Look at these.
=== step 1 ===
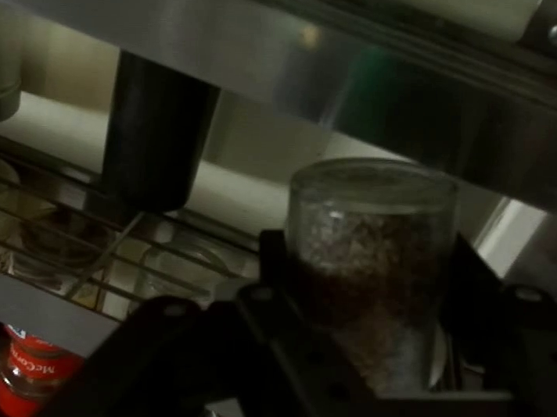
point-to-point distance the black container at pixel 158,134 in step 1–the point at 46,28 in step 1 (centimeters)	9
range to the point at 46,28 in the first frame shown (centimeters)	25
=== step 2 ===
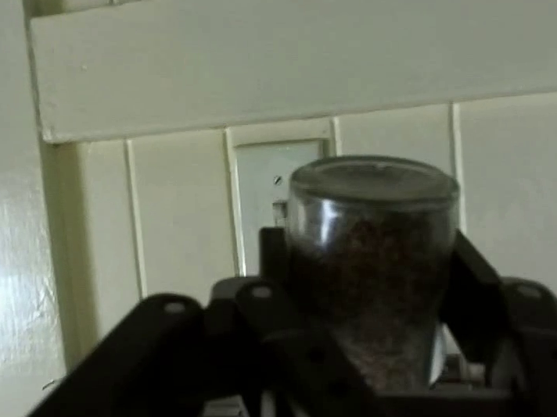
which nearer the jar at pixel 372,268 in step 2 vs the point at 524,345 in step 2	point at 524,345 in step 2
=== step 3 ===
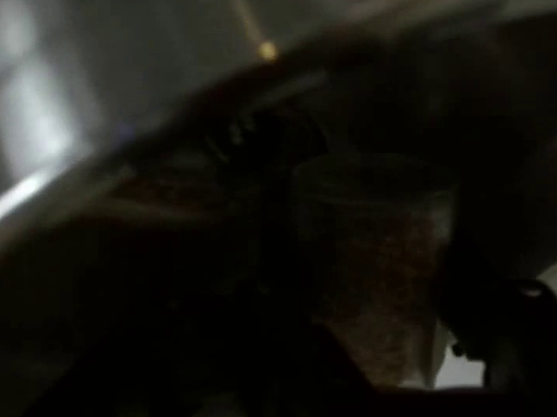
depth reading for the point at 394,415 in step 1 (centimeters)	8
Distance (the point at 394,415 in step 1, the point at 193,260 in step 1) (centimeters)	19
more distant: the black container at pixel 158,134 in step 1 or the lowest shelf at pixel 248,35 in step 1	black container
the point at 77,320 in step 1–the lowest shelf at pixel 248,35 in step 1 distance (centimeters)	12
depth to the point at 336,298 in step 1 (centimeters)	14
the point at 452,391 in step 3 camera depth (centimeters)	10
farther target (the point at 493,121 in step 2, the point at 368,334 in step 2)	point at 493,121 in step 2
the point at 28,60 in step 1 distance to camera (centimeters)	26
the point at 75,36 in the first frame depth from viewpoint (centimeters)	25
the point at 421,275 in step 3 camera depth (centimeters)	14
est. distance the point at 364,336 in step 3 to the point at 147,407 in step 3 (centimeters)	7
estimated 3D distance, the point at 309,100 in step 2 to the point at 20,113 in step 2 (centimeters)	24
